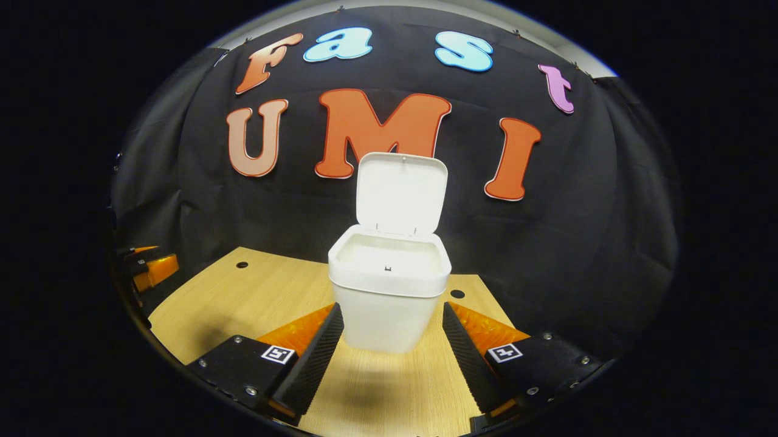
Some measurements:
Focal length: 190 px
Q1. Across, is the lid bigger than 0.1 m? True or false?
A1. true

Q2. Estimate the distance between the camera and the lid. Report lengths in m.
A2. 0.380

